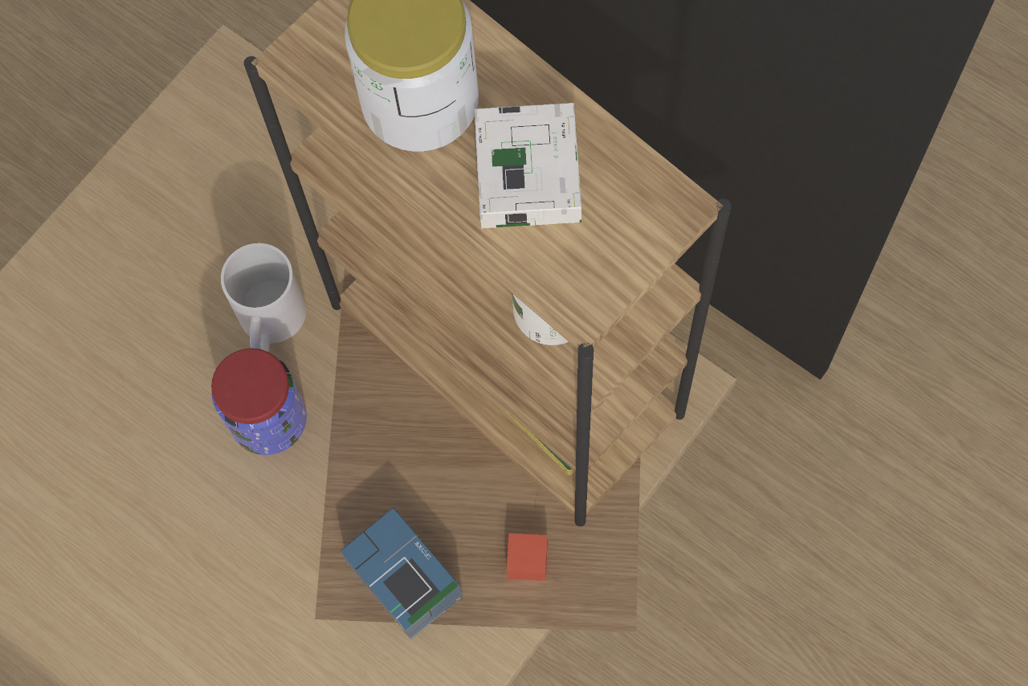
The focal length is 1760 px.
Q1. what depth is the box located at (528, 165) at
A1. 129 centimetres.

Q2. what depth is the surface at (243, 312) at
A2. 177 centimetres.

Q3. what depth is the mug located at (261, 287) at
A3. 187 centimetres.

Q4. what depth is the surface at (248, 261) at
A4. 181 centimetres.

